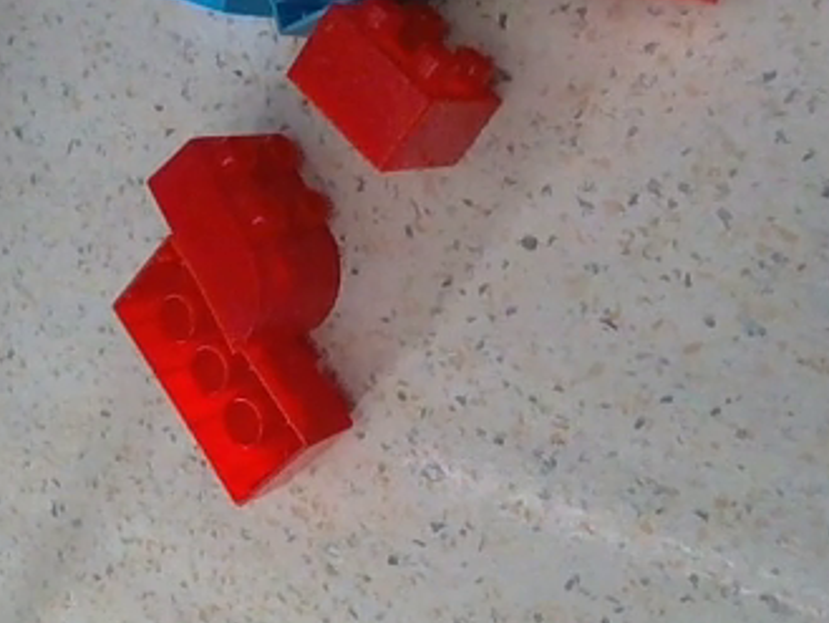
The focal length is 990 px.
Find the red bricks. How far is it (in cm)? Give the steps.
Location: (238, 314)
Opposite edges: (201, 138), (312, 334)
Apparent span = sqrt((312 - 201)^2 + (334 - 138)^2) = 225 px
Actual span: about 5.6 cm
Distance from the camera = focal length * actual span / apparent span = 990 * 5.6 / 225 = 24.6 cm
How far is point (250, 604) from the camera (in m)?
0.282
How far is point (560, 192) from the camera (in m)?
0.211
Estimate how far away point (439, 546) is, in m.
0.242
